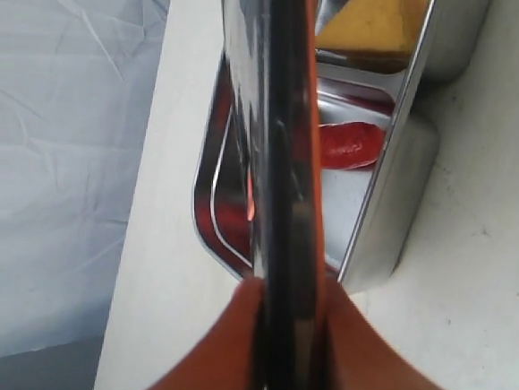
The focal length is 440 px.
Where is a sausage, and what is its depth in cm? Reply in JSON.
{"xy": [351, 146], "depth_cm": 25.6}
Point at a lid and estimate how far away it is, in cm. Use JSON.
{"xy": [286, 134], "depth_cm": 7.5}
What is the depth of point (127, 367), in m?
0.524
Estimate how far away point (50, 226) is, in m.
0.577
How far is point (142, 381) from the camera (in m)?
0.489
